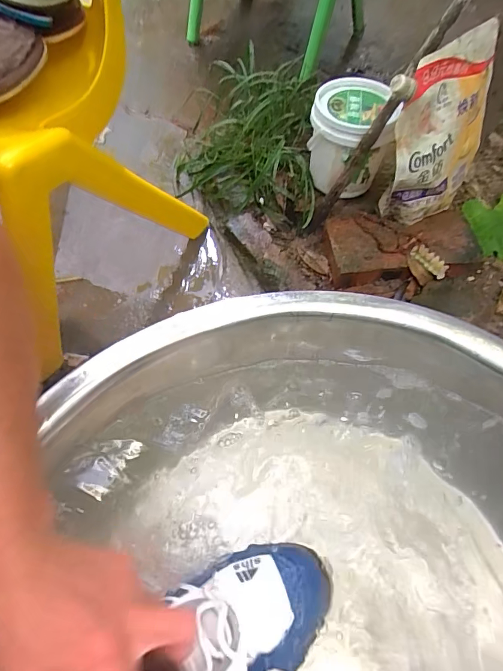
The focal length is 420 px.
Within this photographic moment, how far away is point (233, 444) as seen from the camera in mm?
422

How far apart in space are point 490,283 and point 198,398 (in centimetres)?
49.3

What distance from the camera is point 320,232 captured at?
2.114 feet

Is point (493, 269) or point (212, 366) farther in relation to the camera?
point (493, 269)

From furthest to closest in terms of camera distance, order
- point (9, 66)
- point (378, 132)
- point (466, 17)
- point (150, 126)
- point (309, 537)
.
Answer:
point (150, 126) > point (378, 132) > point (466, 17) > point (309, 537) > point (9, 66)

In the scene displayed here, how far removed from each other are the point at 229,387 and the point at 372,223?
0.363 meters

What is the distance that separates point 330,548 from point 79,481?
24.4 cm

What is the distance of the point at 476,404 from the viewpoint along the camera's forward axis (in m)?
0.448

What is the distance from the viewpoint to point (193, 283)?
64.0cm

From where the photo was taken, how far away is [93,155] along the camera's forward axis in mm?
417

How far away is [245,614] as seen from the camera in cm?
34.6

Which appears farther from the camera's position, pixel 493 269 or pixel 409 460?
pixel 493 269

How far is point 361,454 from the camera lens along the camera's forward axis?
0.423 metres

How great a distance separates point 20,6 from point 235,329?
1.058 feet

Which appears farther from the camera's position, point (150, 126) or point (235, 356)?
point (150, 126)

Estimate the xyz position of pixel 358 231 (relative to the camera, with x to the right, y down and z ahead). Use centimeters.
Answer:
(16.4, -15.8, 63.4)

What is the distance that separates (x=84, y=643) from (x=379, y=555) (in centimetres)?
26.8

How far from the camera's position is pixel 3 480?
0.242m

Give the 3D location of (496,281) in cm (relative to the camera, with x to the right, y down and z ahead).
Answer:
(38.0, -8.4, 64.6)

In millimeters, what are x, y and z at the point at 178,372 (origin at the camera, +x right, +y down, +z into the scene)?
(-75, 38, 428)

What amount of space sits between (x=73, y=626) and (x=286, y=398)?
0.899 feet

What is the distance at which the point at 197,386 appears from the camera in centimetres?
44.9

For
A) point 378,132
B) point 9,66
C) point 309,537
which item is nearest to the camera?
point 9,66
